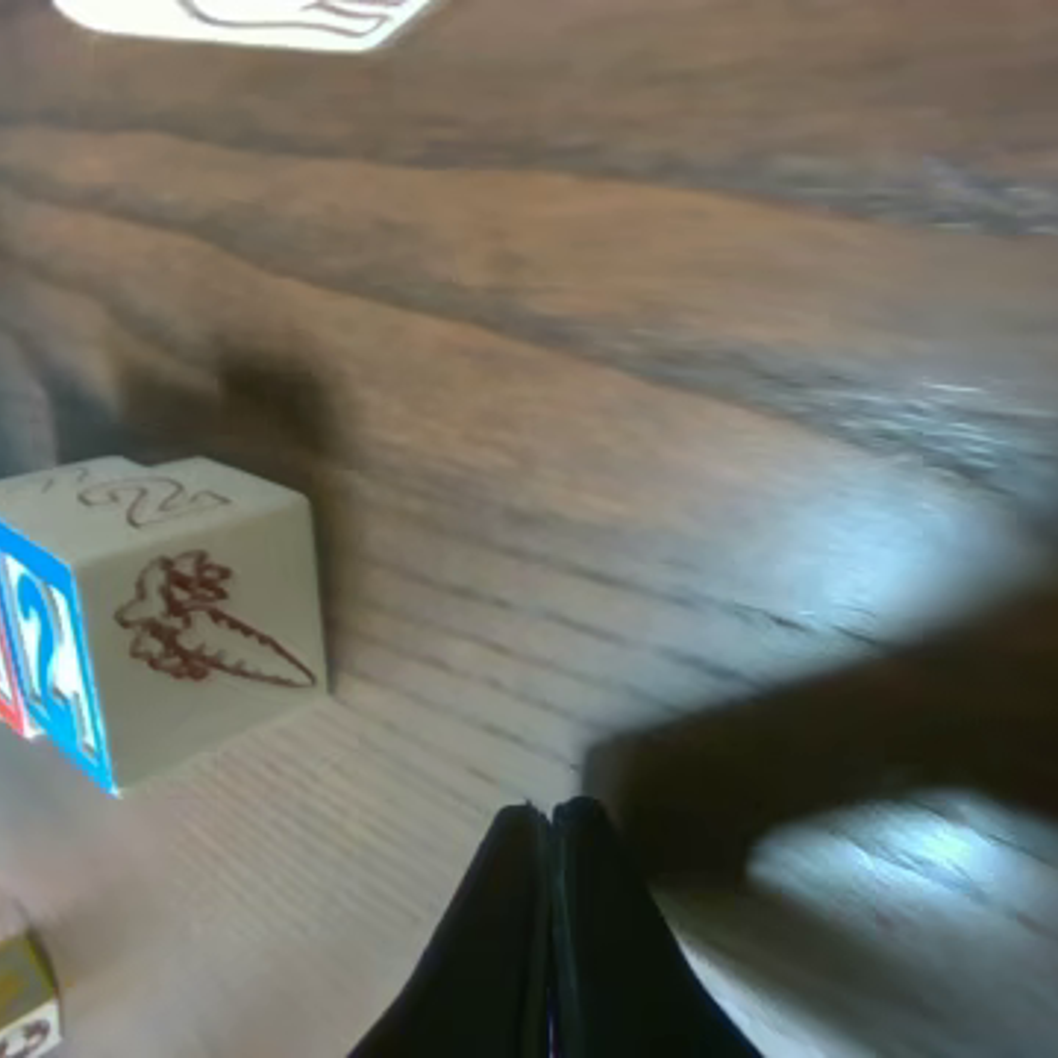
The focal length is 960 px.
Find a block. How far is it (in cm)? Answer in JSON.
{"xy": [151, 568], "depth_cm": 10.5}
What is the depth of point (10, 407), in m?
0.190
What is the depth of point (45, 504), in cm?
11.8
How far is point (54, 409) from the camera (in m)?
0.173
